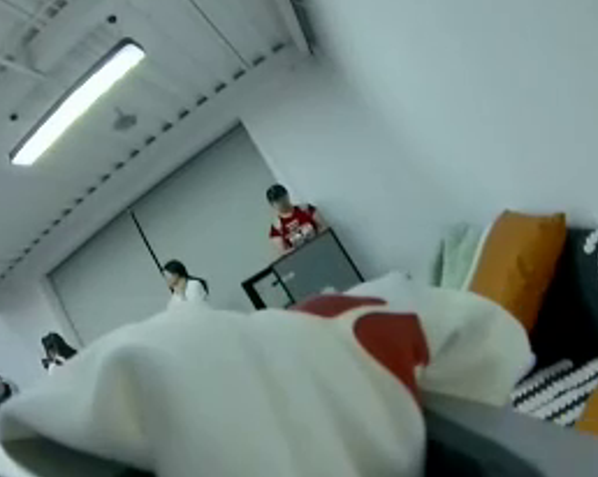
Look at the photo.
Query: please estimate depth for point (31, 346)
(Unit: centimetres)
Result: 337 centimetres
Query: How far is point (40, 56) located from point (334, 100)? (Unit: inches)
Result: 78 inches
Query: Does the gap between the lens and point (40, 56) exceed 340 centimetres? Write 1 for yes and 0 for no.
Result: 0
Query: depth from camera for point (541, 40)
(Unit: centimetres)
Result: 46 centimetres
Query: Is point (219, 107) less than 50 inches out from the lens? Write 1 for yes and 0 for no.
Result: 0
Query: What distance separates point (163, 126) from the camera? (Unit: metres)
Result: 2.80 metres
